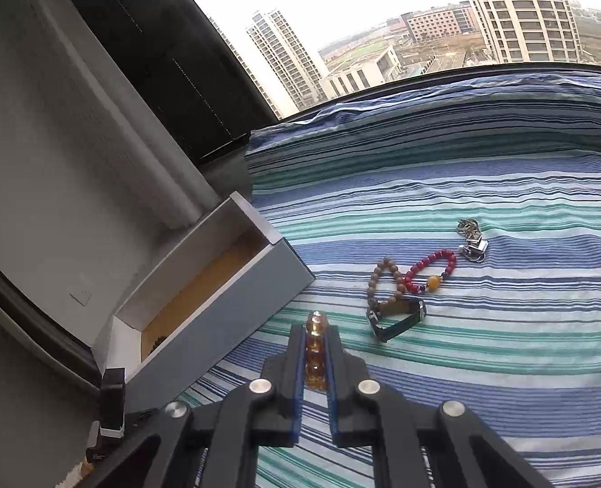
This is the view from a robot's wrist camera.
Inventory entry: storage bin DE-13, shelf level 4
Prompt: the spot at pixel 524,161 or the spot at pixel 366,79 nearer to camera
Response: The spot at pixel 524,161

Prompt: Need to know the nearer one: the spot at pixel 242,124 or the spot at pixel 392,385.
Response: The spot at pixel 392,385

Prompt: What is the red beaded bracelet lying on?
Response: a striped cloth

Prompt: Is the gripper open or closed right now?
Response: The gripper is nearly closed, with its fingers around some shiny amber-brown beads.

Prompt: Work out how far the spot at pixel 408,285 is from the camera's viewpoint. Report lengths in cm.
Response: ~34.1 cm

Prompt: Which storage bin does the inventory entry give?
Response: The entry gives storage bin DE-13.

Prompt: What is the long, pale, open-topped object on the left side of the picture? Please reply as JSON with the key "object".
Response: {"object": "box"}

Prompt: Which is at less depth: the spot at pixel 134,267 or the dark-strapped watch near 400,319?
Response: The dark-strapped watch near 400,319

